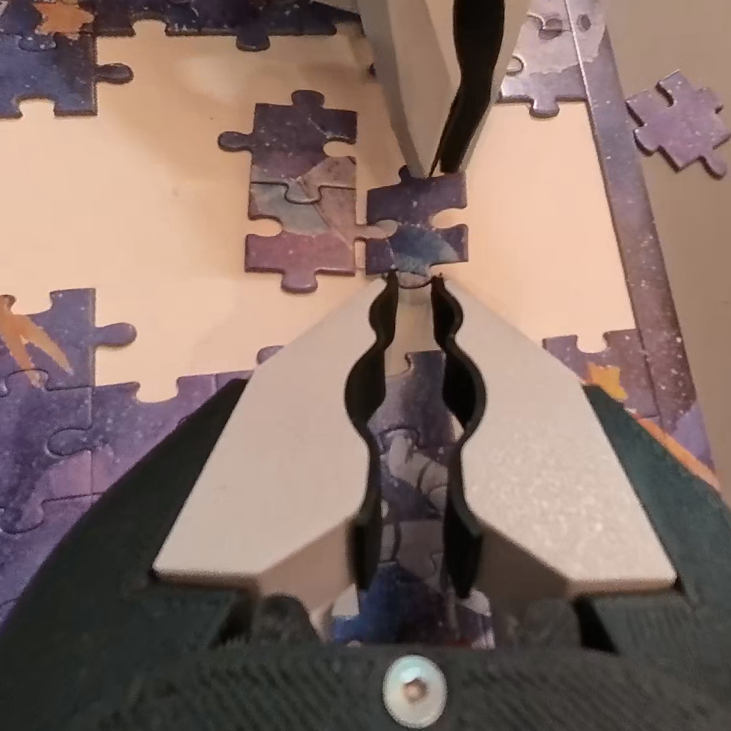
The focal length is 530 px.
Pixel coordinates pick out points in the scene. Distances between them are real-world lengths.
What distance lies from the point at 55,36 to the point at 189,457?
154 millimetres

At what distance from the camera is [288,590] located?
0.069 metres

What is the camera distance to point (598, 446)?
0.260ft

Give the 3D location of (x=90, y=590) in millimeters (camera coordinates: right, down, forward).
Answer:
(-32, 26, 68)

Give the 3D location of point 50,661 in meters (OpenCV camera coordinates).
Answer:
(-0.032, 0.031, 0.062)

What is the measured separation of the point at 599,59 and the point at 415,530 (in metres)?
0.169

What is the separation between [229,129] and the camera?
16.2cm

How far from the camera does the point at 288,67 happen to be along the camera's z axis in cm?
16.6

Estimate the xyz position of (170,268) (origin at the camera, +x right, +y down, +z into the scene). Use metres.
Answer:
(-0.054, -0.028, 0.154)

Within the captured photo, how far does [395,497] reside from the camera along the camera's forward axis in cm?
14.5

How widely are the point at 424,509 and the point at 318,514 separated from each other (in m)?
0.078

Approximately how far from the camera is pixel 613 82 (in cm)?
17.1

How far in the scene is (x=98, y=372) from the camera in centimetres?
14.9

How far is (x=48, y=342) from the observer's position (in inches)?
5.86

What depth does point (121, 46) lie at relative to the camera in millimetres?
164
